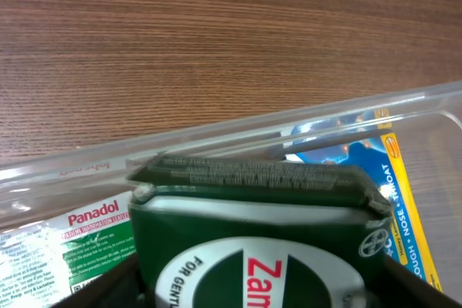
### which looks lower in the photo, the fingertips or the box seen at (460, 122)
the fingertips

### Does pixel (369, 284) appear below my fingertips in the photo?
yes

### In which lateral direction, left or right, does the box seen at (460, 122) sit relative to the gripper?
right

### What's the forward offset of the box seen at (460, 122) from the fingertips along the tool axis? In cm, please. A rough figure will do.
16 cm

